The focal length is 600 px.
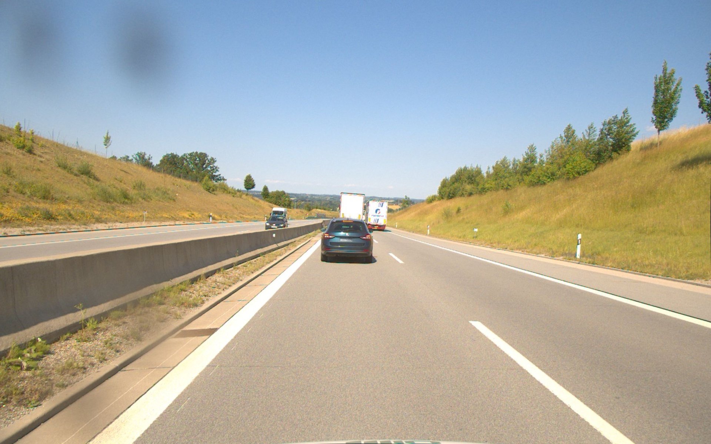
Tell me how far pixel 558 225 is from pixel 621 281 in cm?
2286

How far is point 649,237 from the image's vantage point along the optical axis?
2556 centimetres

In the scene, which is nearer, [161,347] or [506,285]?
[161,347]

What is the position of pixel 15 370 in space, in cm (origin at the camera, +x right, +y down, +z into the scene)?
(-308, 129, 533)

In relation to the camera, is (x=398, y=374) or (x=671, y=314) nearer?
(x=398, y=374)

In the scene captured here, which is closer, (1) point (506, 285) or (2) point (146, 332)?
(2) point (146, 332)

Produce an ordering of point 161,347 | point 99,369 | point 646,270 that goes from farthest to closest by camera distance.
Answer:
point 646,270 > point 161,347 > point 99,369

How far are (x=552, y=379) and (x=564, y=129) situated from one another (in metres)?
70.7

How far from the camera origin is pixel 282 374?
19.2 feet

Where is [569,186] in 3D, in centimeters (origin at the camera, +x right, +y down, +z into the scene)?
(1799, -265, 5173)

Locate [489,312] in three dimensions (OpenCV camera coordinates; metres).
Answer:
(2.17, 1.51, 10.12)

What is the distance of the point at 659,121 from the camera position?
160 feet

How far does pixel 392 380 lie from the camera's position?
5.76 metres

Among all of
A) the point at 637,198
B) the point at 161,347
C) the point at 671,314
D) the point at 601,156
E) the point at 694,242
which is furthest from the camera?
the point at 601,156

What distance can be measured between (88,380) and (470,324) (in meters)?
5.27

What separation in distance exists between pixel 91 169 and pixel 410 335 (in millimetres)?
59207

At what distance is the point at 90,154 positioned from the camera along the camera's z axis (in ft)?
254

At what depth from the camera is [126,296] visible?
8.79 m

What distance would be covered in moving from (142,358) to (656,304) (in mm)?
9455

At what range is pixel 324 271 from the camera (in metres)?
17.2

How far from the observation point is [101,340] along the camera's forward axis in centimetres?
688

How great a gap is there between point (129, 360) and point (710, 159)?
37592mm

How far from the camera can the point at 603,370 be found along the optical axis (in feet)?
20.5
